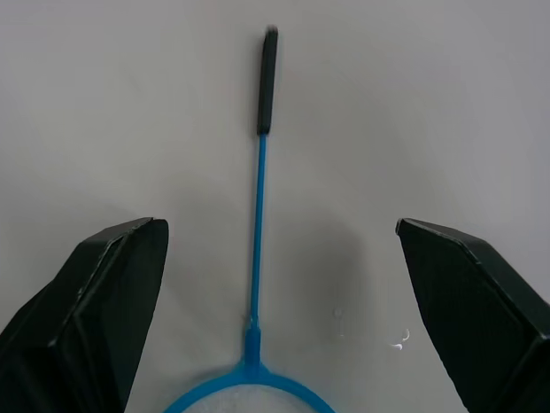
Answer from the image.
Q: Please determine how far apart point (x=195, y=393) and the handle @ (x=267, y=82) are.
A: about 10.1cm
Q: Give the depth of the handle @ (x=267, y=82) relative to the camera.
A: about 11.7cm
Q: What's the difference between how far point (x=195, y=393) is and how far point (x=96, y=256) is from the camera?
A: about 3.8cm
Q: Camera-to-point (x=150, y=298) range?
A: about 8.5cm
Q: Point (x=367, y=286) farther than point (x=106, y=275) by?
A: about 4.9cm
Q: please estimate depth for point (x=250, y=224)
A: about 11.4cm
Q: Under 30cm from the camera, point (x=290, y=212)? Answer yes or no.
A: yes
